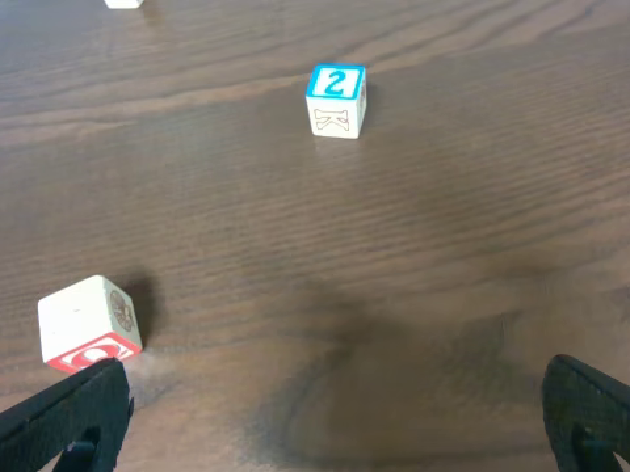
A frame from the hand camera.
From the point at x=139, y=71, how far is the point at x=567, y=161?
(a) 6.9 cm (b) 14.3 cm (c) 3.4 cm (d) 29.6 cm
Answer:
(d) 29.6 cm
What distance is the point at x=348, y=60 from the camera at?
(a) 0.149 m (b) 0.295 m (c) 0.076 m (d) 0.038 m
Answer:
(b) 0.295 m
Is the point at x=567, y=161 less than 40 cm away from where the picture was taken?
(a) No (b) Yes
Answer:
(b) Yes
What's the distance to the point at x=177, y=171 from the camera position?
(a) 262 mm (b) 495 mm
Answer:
(a) 262 mm
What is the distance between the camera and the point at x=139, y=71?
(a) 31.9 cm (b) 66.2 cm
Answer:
(a) 31.9 cm
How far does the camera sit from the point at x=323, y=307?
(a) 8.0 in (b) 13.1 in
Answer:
(a) 8.0 in
